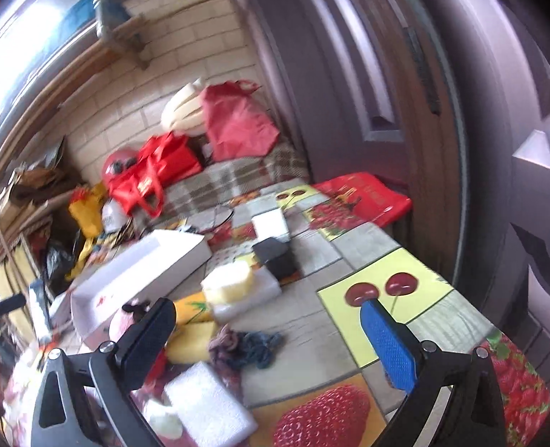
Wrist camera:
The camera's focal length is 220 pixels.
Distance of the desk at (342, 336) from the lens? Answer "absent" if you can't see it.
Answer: 0.181 m
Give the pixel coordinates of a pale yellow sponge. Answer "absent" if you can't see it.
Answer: (228, 281)
